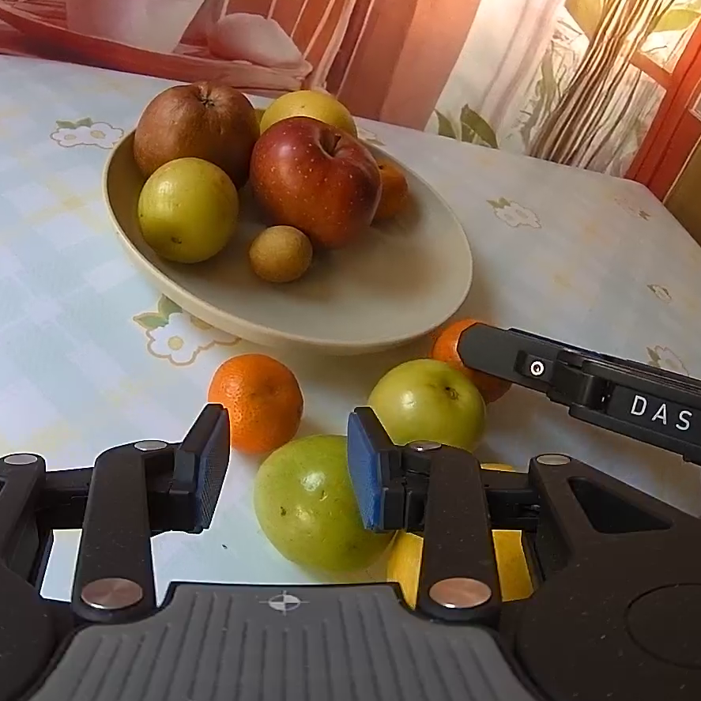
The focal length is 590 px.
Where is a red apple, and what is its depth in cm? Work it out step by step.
Location: (317, 181)
Endpoints: (253, 152), (375, 208)
Apparent size = √((375 − 253)² + (208 − 152)²) = 134 px
Actual size ≈ 6.4 cm
Depth = focal length × actual size / apparent size = 590 × 6.4 / 134 = 28.2 cm
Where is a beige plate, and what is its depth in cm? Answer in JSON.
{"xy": [369, 295], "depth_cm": 29.4}
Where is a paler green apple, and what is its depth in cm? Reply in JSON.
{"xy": [303, 491], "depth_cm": 16.8}
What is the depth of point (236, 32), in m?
0.508
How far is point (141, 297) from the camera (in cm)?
25.8
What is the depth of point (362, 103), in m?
0.585
